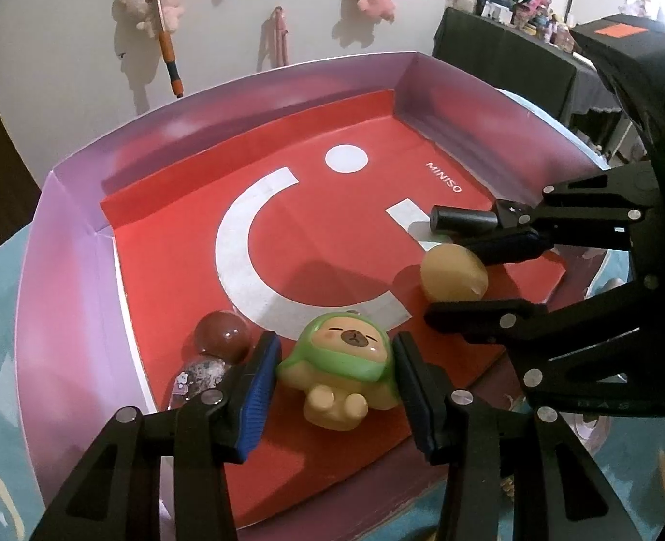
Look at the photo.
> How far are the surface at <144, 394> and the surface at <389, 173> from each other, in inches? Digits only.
8.3
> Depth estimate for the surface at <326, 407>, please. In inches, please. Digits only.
3.6
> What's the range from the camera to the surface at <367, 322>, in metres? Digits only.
0.119
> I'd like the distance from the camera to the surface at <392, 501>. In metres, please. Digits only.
0.099
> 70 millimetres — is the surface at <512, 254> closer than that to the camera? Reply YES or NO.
NO
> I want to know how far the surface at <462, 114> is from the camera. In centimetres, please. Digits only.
21.4
